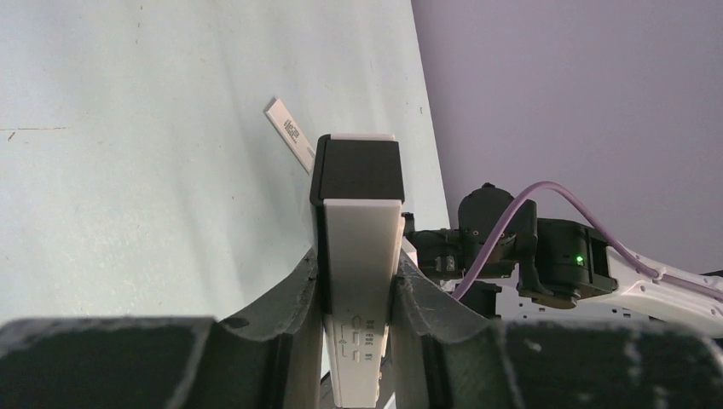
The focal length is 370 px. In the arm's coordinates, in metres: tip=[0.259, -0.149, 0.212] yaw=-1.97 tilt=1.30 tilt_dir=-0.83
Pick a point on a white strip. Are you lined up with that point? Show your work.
White strip: at (277, 112)
Where the gripper would land if it went straight down: (118, 263)
Offset right in the picture ~ 0.144 m
Offset up in the picture ~ 0.173 m
Picture right, in the arm's axes = (cos(yaw), sin(yaw)) = (cos(-1.97), sin(-1.97)) = (-0.389, -0.921)
Picture up, in the arm's axes = (-sin(yaw), cos(yaw)) = (0.921, -0.389)
Move = offset right * picture right + offset up * picture up = 0.144 * (-0.389, -0.921) + 0.173 * (0.921, -0.389) = (0.103, -0.200) m
Goal = tip + move = (0.259, -0.149) + (0.103, -0.200) = (0.362, -0.349) m
Distance to move = sqrt(0.103**2 + (-0.200)**2) = 0.225 m
Lined up (within 0.02 m)? 0.225 >= 0.02, so no
